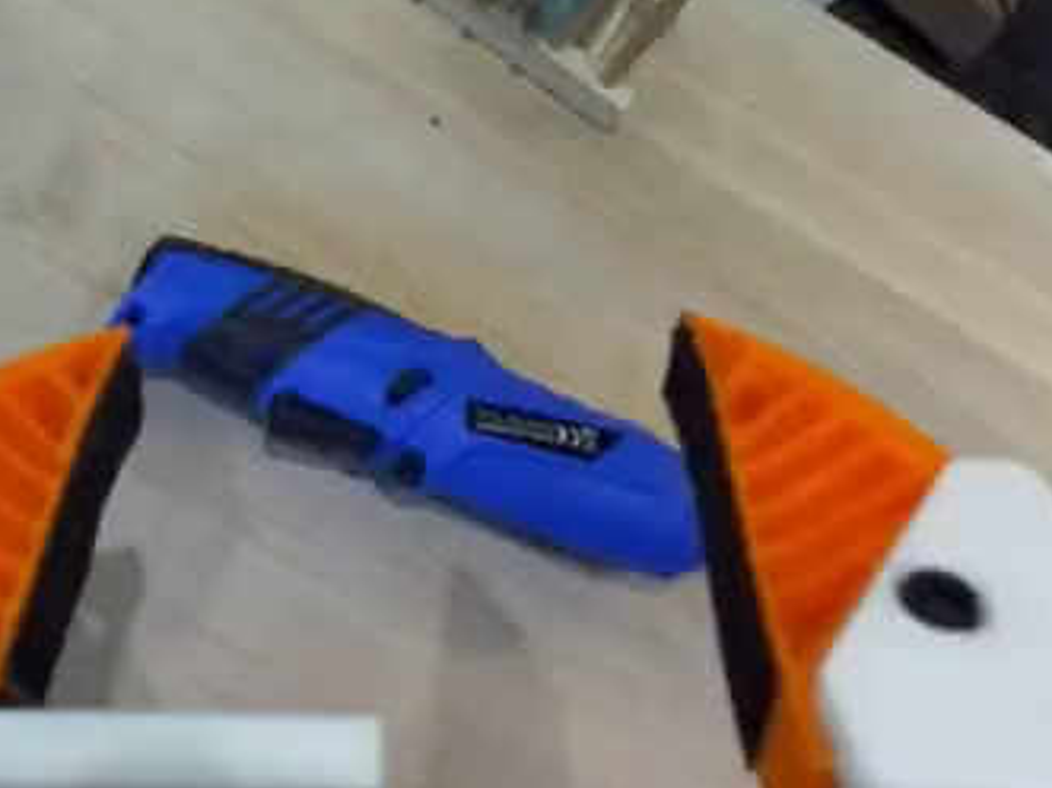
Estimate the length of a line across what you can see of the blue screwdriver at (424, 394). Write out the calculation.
Actual size ≈ 5.1 cm
Endpoints: (388, 487), (447, 336)
Apparent size = sqrt((447 - 388)^2 + (487 - 336)^2) = 162 px
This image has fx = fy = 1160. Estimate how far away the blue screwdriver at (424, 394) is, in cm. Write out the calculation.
Depth = focal length * actual size / apparent size = 1160 * 5.1 / 162 = 36.5 cm
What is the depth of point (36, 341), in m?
0.361
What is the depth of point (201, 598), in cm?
34.5
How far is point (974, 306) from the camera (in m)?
0.502
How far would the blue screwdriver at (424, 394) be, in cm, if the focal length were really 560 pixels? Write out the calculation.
Depth = focal length * actual size / apparent size = 560 * 5.1 / 162 = 17.6 cm
